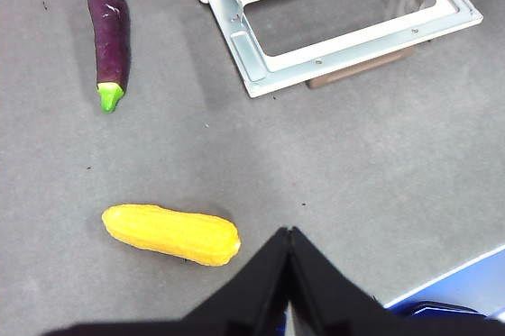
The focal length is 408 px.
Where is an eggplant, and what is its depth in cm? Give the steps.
Location: (110, 40)
Edges: (95, 49), (130, 46)
Size in the image = sqrt((130 - 95)**2 + (49 - 46)**2) = 35 px
True size ~ 4.2 cm
Depth = focal length * true size / size in the image = 408 * 4.2 / 35 = 49.0 cm
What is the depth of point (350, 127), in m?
0.474
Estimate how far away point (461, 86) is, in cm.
49.8
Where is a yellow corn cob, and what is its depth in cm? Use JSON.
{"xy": [172, 233], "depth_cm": 37.8}
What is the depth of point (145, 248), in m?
0.390
